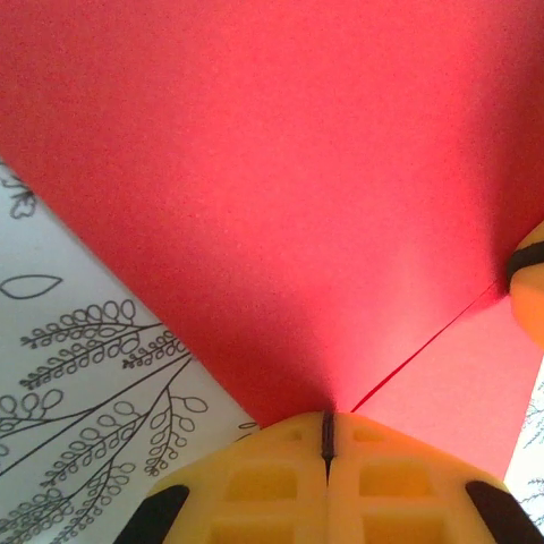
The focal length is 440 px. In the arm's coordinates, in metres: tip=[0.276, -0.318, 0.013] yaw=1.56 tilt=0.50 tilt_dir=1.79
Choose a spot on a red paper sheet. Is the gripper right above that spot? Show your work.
Red paper sheet: pixel (307, 178)
Going straight down, the gripper lands at: (324, 432)
Error right in the image ≈ -0.004 m
Error up in the image ≈ 0.054 m
Image right, in the arm's axes = (cos(yaw), sin(yaw)) = (cos(1.56), sin(1.56)) = (0.011, 1.000)
Image up, in the arm's axes = (-sin(yaw), cos(yaw)) = (-1.000, 0.011)
Move = error right × image right + error up × image up = -0.004 × (0.011, 1.000) + 0.054 × (-1.000, 0.011) = (-0.054, -0.003) m
New position = tip + move = (0.276, -0.318) + (-0.054, -0.003) = (0.222, -0.321) m
Distance to move = √((-0.054)² + (-0.003)²) = 0.054 m
Lined up (within 0.02 m)? 0.054 ≥ 0.02, so no
